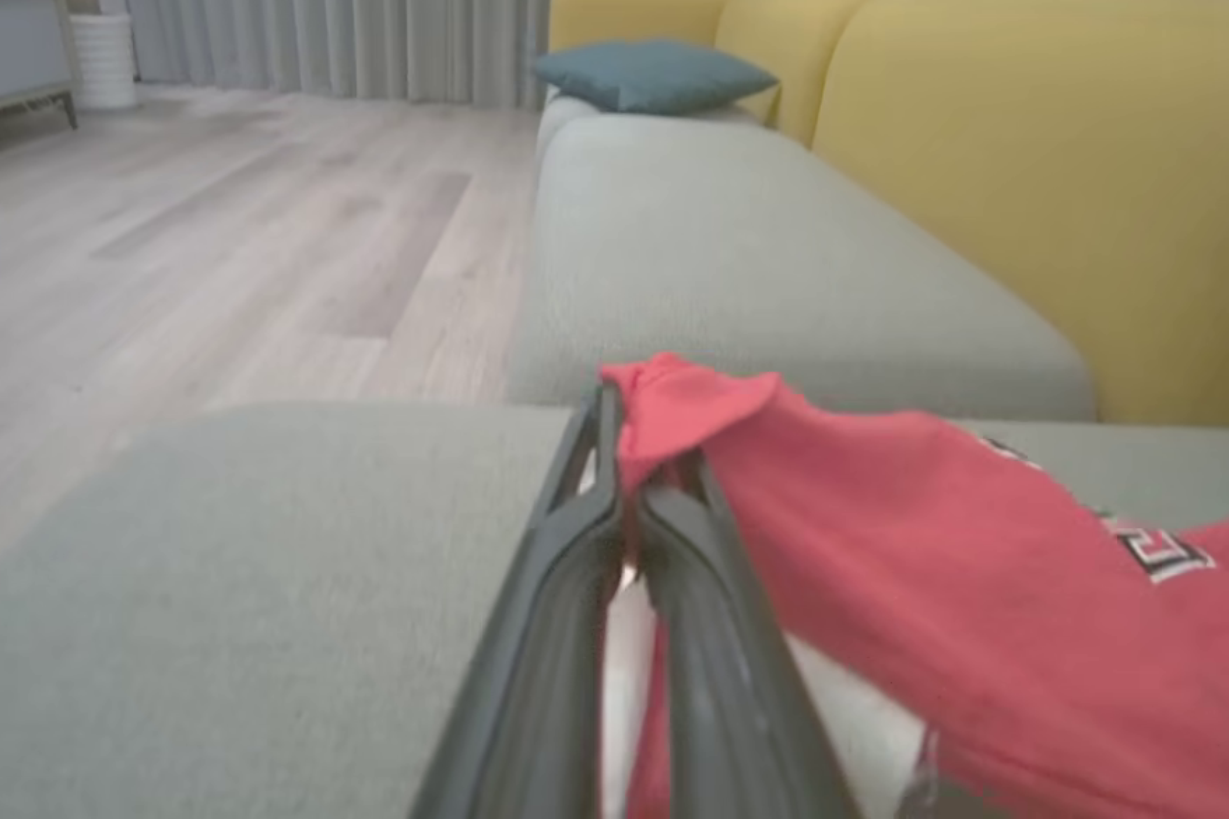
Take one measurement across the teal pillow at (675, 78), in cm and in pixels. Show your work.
Real size: about 60.3 cm
Opposite edges: (541, 78), (776, 78)
Apparent size = 776 - 541 = 235 px
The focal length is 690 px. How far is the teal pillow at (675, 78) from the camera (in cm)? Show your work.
Distance = focal length * real size / apparent size = 690 * 60.3 / 235 = 177.1 cm
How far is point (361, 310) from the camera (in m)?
1.36
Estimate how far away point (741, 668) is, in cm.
6.2
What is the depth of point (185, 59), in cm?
340.5
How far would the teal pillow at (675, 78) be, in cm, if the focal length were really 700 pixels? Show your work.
Distance = focal length * real size / apparent size = 700 * 60.3 / 235 = 179.6 cm
